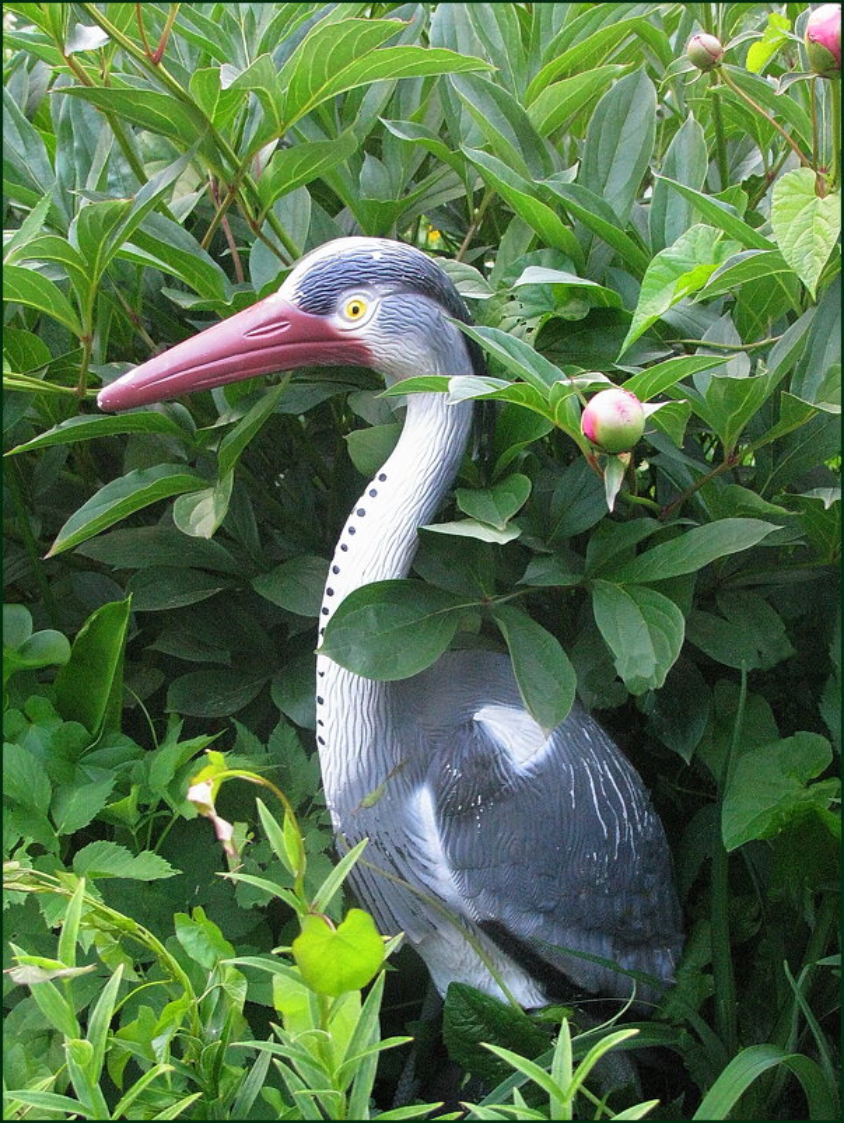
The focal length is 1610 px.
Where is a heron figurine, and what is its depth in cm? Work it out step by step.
Location: (462, 724)
Edge pixels: (294, 270), (563, 993)
Span in the image = sqrt((563 - 294)^2 + (993 - 270)^2) = 771 px
True span ≈ 45.0 cm
Depth = focal length * true span / span in the image = 1610 * 45.0 / 771 = 94.0 cm
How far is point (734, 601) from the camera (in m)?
1.024
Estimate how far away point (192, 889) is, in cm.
97.1
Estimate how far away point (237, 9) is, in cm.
112.4
